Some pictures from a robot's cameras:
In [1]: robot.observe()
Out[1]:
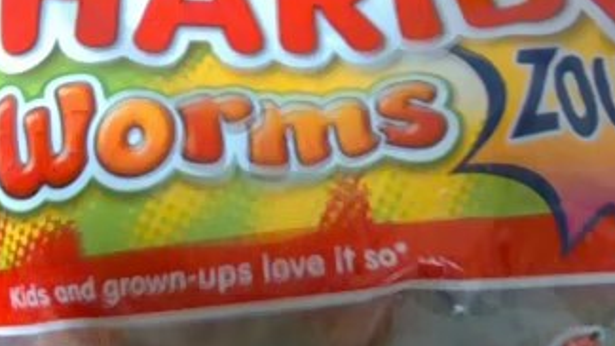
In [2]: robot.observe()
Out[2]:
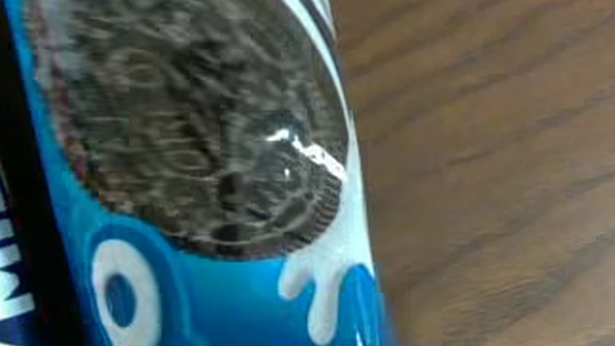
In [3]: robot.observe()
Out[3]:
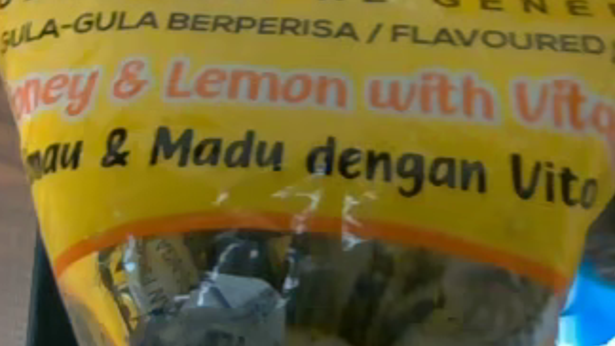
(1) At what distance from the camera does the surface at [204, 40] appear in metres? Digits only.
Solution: 0.073
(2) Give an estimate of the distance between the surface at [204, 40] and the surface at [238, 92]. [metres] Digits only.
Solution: 0.008
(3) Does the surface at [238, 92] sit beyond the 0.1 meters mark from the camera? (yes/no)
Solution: No.
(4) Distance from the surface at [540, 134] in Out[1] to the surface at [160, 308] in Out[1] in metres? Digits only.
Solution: 0.056
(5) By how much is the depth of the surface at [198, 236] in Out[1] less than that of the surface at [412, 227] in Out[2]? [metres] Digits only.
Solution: 0.044
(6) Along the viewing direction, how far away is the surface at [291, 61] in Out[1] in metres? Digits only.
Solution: 0.083
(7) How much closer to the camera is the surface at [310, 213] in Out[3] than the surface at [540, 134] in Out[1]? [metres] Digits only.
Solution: 0.021
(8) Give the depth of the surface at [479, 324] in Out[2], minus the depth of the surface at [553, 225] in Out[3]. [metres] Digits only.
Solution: 0.056
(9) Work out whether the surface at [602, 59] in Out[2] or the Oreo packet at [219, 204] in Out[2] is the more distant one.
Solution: surface at [602, 59] in Out[2]
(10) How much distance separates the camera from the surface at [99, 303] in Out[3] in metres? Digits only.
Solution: 0.065
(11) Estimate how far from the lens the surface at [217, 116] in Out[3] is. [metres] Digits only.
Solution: 0.068
